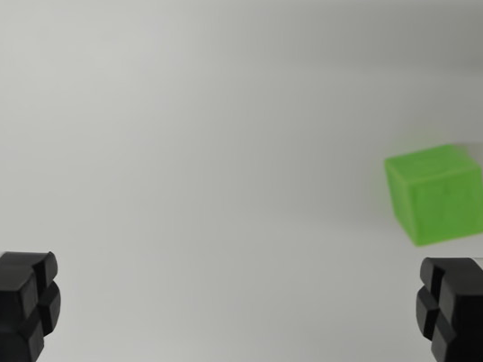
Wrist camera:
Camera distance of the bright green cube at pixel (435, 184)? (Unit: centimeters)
Roughly 31.7 centimeters from the viewpoint.
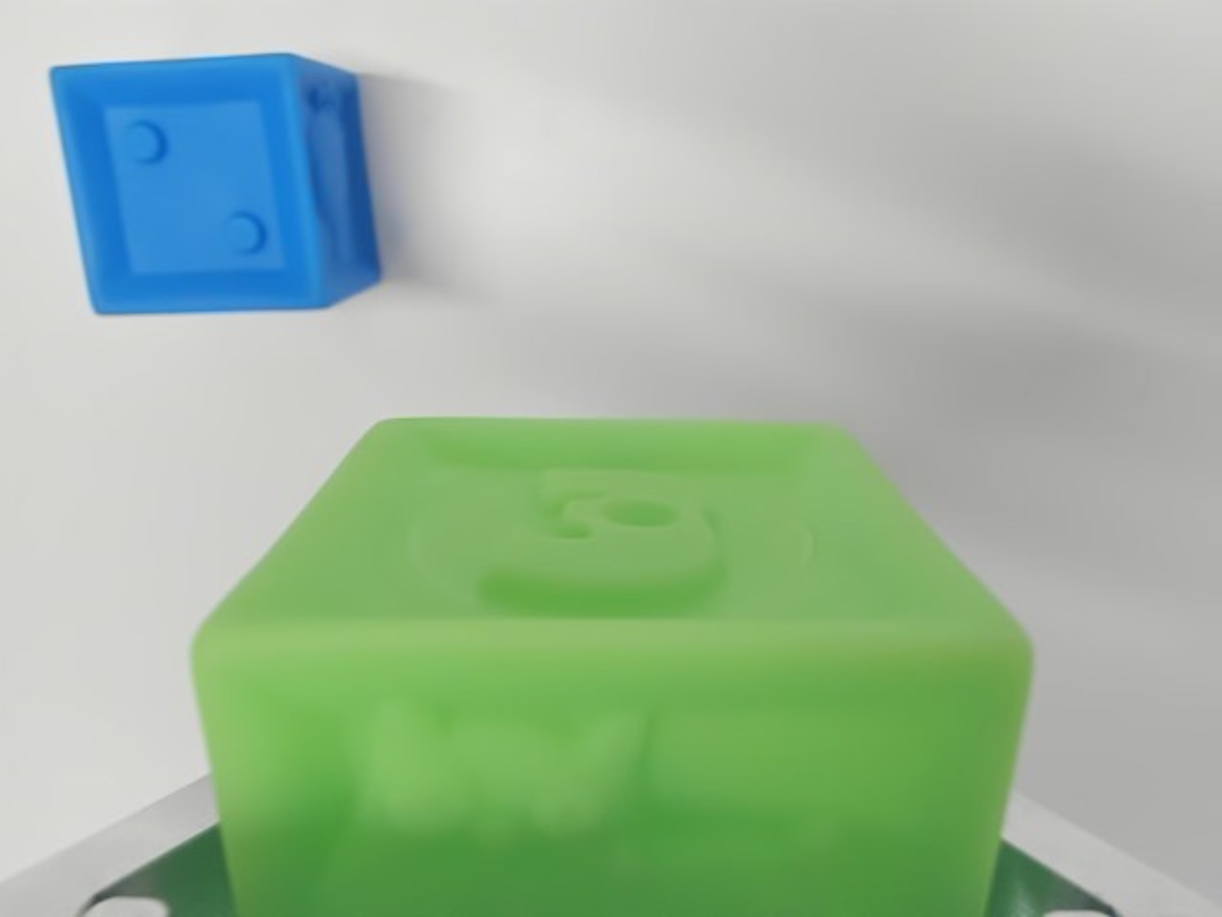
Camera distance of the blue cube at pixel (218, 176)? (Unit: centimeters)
Roughly 21.6 centimeters from the viewpoint.
